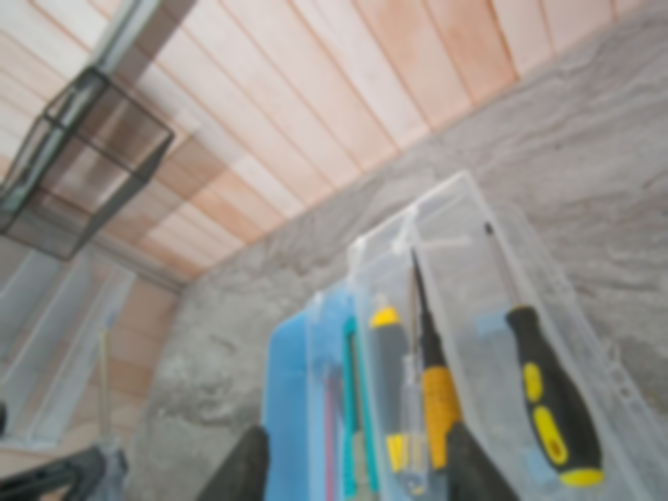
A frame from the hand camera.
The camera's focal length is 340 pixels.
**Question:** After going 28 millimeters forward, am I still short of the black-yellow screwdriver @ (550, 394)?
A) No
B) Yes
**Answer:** B)

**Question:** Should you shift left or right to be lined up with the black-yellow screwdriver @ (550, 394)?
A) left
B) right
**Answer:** B)

